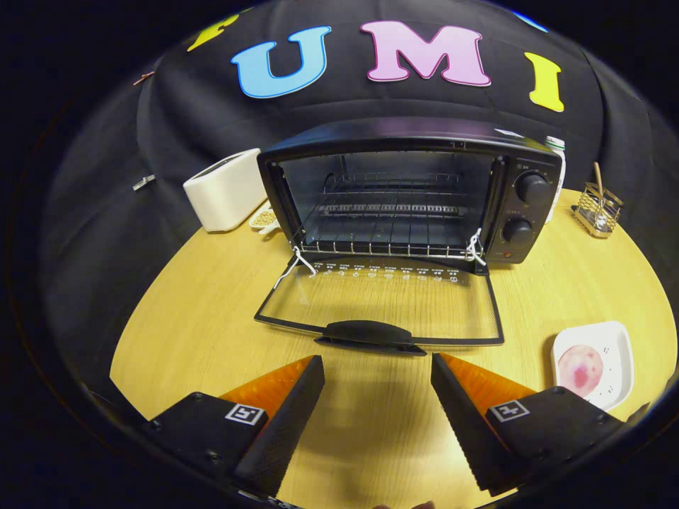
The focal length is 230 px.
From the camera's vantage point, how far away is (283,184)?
0.876ft

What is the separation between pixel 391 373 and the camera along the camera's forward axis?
20.4 centimetres

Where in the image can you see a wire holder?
(599,208)

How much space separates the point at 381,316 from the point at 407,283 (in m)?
0.065

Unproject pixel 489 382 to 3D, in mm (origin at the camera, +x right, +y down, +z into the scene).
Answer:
(72, 75, 81)

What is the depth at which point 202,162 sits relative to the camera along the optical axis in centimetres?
63.1

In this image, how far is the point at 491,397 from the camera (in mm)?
67

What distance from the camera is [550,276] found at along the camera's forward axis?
0.768 feet

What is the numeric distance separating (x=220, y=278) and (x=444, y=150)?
420mm

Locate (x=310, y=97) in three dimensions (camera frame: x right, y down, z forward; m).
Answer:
(-0.111, -0.525, 0.523)

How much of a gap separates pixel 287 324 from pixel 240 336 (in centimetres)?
9.8

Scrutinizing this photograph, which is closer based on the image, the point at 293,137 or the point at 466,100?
the point at 293,137

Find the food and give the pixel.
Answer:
(581, 367)

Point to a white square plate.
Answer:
(611, 353)

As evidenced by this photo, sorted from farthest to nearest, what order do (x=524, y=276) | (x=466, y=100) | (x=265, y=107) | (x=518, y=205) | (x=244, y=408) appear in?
(x=265, y=107) → (x=466, y=100) → (x=524, y=276) → (x=518, y=205) → (x=244, y=408)

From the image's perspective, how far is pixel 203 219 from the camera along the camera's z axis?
0.489 meters

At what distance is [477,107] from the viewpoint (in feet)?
1.486

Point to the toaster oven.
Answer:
(409,190)

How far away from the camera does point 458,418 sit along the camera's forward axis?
69 mm

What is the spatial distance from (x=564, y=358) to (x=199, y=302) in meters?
0.553

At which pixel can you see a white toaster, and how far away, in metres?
(226, 190), 0.456 metres
